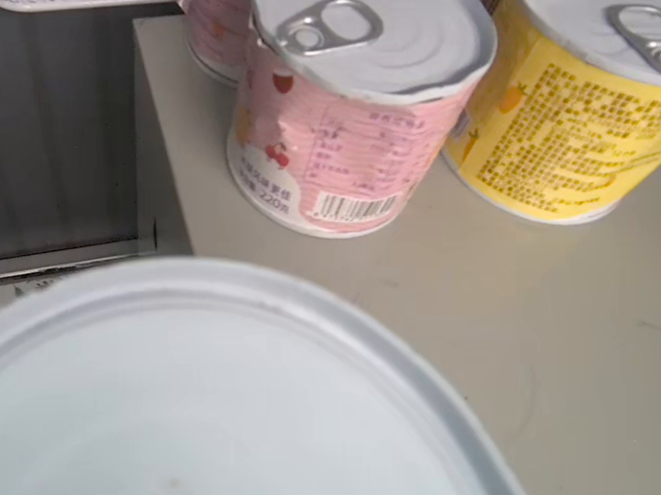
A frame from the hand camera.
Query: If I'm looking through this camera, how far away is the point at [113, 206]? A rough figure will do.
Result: Around 55 centimeters.
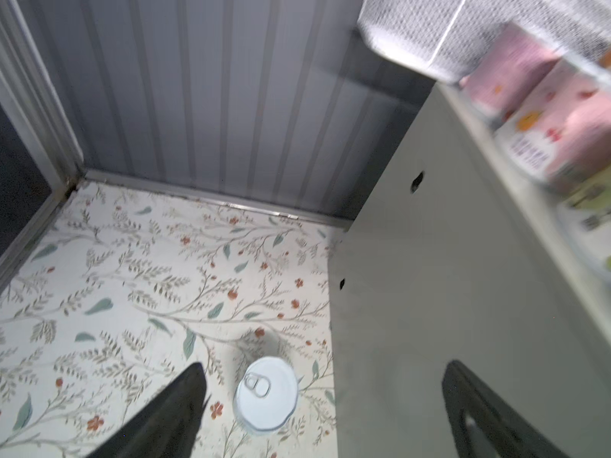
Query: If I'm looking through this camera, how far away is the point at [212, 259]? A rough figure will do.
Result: Around 46 centimeters.
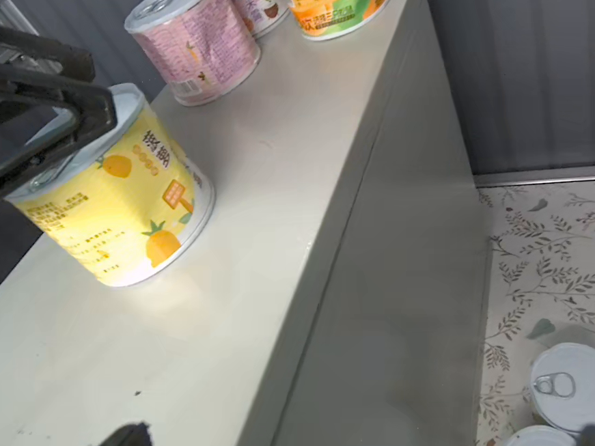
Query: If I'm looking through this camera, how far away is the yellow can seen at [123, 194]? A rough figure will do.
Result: Around 22 centimeters.
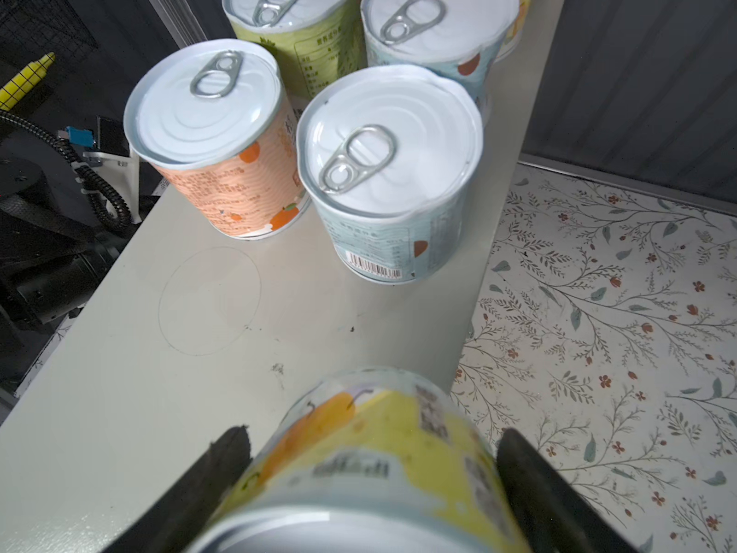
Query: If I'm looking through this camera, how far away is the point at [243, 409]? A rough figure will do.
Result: Around 15 centimeters.
